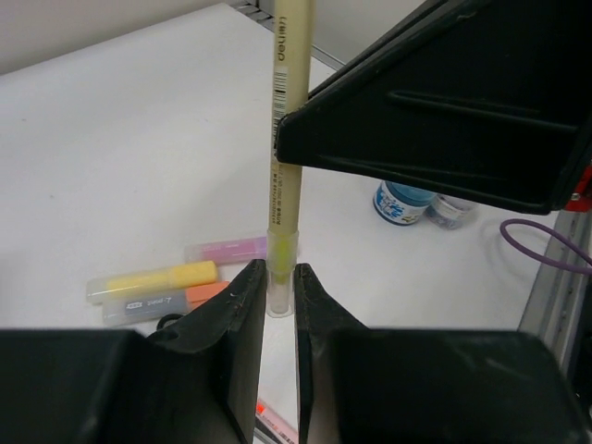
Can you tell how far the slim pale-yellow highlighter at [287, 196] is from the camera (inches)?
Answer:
5.0 in
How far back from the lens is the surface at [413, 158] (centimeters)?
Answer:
10.5 cm
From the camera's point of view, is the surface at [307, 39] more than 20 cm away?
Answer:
No
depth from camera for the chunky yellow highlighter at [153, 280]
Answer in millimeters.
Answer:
339 mm
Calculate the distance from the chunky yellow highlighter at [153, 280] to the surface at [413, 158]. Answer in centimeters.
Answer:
29.5 cm
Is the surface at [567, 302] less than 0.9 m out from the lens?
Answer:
Yes
